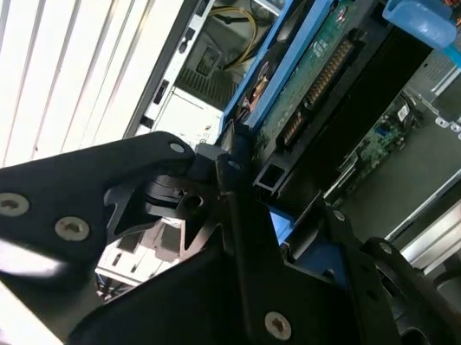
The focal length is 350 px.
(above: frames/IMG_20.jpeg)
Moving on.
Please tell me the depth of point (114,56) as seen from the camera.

Approx. 485 mm.

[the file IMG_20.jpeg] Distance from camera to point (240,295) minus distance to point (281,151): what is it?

Approx. -51 mm.

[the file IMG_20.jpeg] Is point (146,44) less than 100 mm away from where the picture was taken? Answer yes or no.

No.

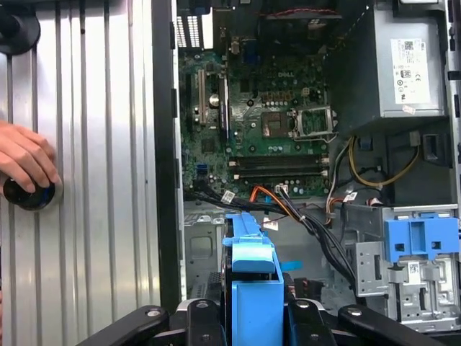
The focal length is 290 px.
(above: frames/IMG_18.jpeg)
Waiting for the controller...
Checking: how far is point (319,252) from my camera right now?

Approx. 468 mm.

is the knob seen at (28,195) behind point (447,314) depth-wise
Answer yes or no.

Yes.

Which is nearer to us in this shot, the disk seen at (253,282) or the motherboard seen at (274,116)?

The disk.

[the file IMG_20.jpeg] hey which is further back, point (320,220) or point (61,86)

Point (61,86).

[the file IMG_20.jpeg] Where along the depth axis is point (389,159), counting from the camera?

Approx. 517 mm.

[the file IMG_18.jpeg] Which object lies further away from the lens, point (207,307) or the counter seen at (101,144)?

The counter seen at (101,144).

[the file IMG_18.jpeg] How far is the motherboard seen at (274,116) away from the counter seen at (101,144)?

Approx. 286 mm.

